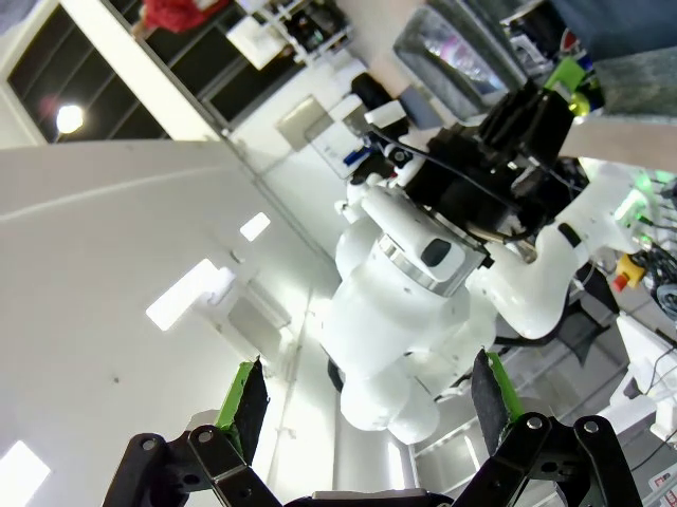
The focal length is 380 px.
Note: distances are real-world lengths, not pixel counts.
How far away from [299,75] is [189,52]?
1857mm

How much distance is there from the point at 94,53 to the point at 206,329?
5.61 meters

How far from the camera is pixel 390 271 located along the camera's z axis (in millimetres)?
319

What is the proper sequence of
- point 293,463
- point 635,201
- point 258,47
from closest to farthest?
point 635,201 < point 293,463 < point 258,47

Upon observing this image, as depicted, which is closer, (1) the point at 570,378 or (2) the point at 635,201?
(2) the point at 635,201

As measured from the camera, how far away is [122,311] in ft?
6.18

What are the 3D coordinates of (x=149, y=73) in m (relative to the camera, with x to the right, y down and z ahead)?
(-2.917, -2.986, 5.074)

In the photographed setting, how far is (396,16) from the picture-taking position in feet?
2.39

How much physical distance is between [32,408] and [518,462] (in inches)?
65.09

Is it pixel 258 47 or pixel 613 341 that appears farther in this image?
pixel 258 47

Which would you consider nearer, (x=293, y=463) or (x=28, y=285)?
(x=28, y=285)

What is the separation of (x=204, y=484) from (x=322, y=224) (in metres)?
5.82

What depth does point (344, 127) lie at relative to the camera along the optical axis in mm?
5480

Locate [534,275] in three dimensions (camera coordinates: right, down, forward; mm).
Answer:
(370, 21, 661)

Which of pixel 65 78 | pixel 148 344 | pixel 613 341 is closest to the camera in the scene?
pixel 148 344

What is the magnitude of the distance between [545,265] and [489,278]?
0.370ft

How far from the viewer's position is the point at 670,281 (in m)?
0.60

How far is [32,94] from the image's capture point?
4952mm

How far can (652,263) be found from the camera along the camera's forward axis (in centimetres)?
66.6

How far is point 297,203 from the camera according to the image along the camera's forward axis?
5793 millimetres

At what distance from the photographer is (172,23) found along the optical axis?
8.093 ft

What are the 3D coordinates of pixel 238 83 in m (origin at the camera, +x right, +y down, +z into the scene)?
(-1.510, -2.788, 5.437)

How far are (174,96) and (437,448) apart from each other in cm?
579.9
